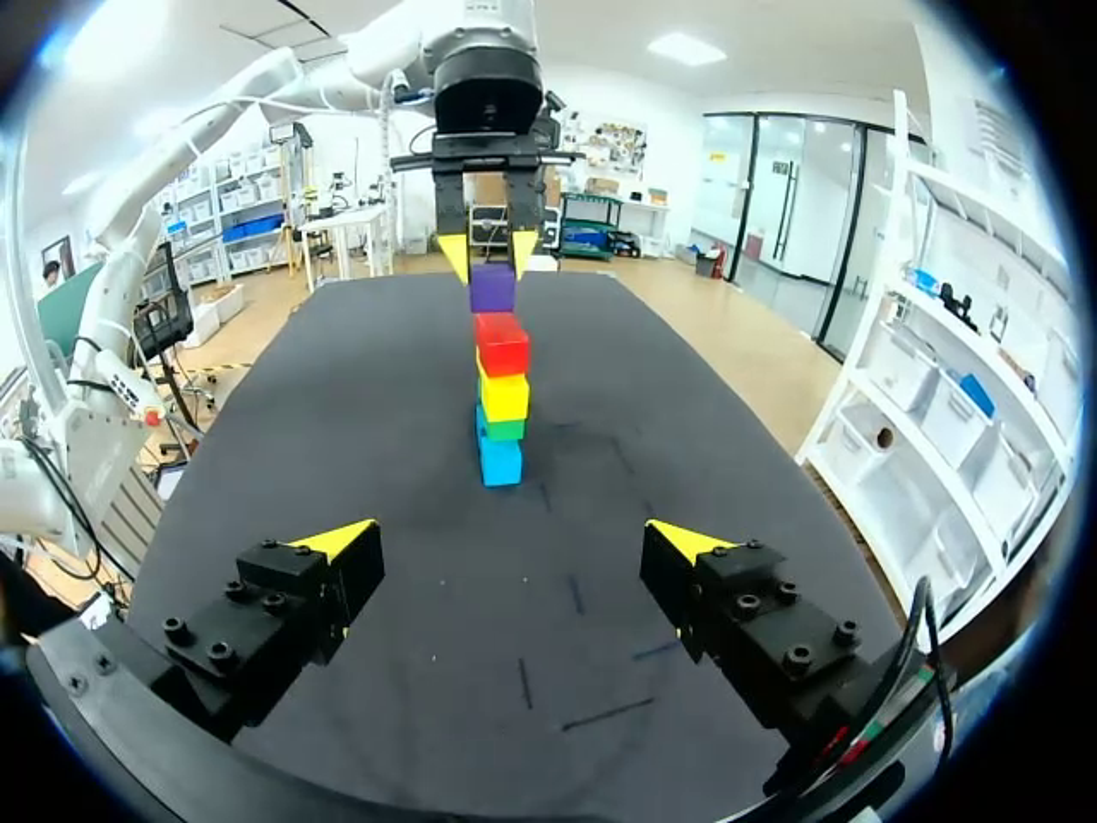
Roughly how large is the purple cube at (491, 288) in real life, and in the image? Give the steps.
Real size: about 3.1 cm
Edge pixels: (470, 288), (515, 288)
Size in pixels = 515 - 470 = 45 px
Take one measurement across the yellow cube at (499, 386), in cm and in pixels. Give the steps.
Real size: about 3.5 cm
Edge pixels: (481, 388), (529, 384)
Size in pixels = sqrt((529 - 481)^2 + (388 - 384)^2) = 48 px
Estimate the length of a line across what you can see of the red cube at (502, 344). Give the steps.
Real size: about 3.7 cm
Edge pixels: (477, 346), (528, 342)
Size in pixels = sqrt((528 - 477)^2 + (346 - 342)^2) = 51 px
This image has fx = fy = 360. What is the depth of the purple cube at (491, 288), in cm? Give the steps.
Distance = focal length * real size / size in pixels = 360 * 3.1 / 45 = 24.8 cm
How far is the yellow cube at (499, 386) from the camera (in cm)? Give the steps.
Distance = focal length * real size / size in pixels = 360 * 3.5 / 48 = 26.2 cm
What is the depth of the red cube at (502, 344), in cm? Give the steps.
Distance = focal length * real size / size in pixels = 360 * 3.7 / 51 = 26.1 cm
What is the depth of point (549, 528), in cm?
26.5
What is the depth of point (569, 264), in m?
3.684
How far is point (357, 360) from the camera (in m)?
0.446
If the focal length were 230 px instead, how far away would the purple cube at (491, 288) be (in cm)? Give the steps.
Distance = focal length * real size / size in pixels = 230 * 3.1 / 45 = 15.8 cm
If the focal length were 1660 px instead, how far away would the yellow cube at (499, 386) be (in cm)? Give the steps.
Distance = focal length * real size / size in pixels = 1660 * 3.5 / 48 = 121.0 cm
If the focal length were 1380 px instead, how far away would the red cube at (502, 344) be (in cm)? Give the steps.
Distance = focal length * real size / size in pixels = 1380 * 3.7 / 51 = 100.1 cm
